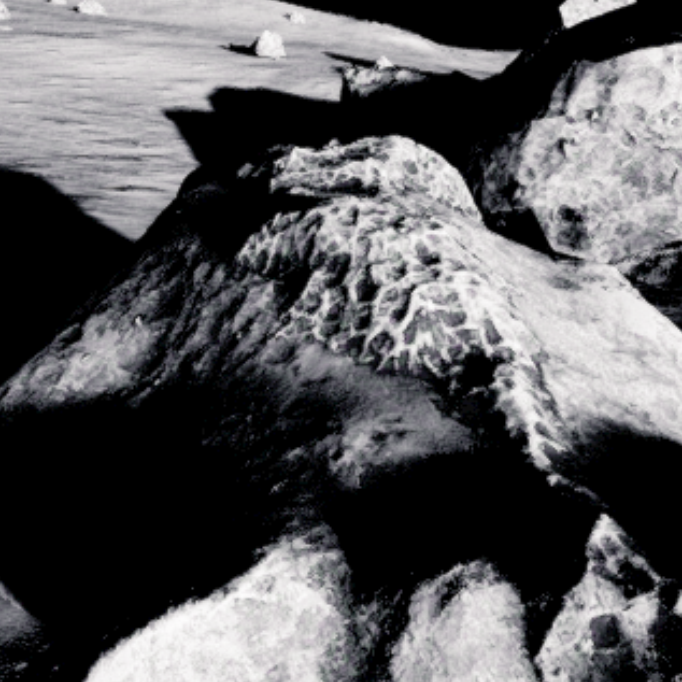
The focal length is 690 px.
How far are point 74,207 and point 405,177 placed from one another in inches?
608

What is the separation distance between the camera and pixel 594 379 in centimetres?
368

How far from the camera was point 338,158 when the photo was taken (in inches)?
211

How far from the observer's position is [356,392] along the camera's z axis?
10.7 feet

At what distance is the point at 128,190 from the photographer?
851 inches

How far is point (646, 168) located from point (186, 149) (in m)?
20.1

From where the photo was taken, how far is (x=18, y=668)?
3783 mm

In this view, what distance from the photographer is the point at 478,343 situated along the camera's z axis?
3370 millimetres

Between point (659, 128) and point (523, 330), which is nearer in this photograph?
point (523, 330)

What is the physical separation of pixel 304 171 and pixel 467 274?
2171 mm

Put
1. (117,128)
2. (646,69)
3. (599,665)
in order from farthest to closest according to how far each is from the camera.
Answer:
(117,128) > (646,69) > (599,665)

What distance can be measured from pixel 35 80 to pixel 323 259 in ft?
120

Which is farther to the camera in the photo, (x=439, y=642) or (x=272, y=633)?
(x=272, y=633)

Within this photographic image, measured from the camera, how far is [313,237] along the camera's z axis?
3.90m

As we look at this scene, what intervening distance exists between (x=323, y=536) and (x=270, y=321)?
58.9 inches

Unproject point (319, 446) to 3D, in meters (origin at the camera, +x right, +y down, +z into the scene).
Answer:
(-0.09, 0.42, 3.01)

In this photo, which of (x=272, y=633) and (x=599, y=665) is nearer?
(x=599, y=665)

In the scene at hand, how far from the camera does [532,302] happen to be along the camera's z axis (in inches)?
165

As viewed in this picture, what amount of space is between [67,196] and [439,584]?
19957mm

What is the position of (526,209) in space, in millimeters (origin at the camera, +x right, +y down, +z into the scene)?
(3807, -2789, 13975)

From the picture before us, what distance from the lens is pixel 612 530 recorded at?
2257 millimetres

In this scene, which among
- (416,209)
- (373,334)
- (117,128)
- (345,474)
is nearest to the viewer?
(345,474)

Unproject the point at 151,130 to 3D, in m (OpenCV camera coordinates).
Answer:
(-8.55, -9.62, 29.83)
